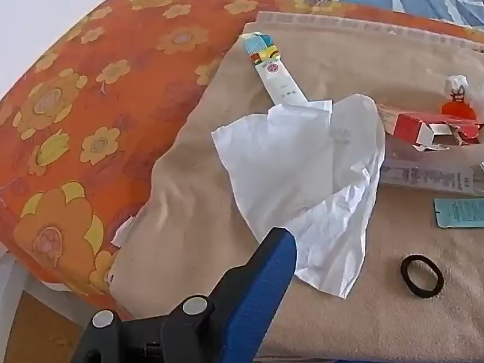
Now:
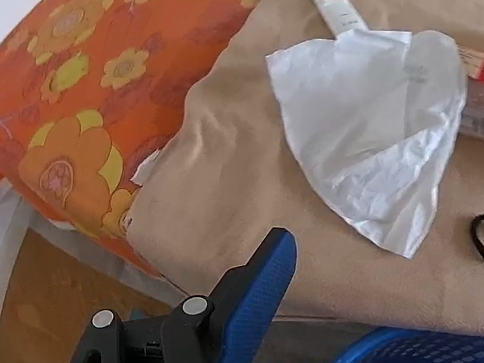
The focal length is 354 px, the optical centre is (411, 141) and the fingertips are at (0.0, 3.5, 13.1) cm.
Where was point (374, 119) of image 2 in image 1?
[306, 180]
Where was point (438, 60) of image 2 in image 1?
[360, 122]
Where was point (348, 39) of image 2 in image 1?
[279, 113]
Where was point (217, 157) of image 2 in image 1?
[180, 221]
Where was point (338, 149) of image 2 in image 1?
[278, 208]
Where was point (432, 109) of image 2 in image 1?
[355, 167]
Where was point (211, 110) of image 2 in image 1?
[173, 181]
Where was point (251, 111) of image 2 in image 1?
[205, 180]
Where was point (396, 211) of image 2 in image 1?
[331, 259]
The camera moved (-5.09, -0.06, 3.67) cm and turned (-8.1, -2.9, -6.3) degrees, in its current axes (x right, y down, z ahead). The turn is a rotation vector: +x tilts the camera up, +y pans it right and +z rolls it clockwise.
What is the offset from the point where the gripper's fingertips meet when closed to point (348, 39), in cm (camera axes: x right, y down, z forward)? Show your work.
Match in image 1: (279, 113)
Lens distortion: too large to triangulate
Depth ≈ 26.3 cm
Right of the camera ≈ -4.9 cm
Down from the camera ≈ -7.9 cm
From the fingertips = (right, down, depth) - fingertips = (-4.9, -7.9, 26.3) - (0.0, 3.5, 13.1) = (-4.9, -11.4, 13.2) cm
Is that point where the fingertips would close? no
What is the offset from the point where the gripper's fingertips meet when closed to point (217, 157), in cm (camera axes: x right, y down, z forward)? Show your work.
Match in image 1: (180, 221)
Lens distortion: too large to triangulate
Depth ≈ 25.1 cm
Right of the camera ≈ -15.4 cm
Down from the camera ≈ 1.3 cm
From the fingertips = (right, down, depth) - fingertips = (-15.4, 1.3, 25.1) - (0.0, 3.5, 13.1) = (-15.4, -2.2, 12.0) cm
Is that point where the fingertips would close? no
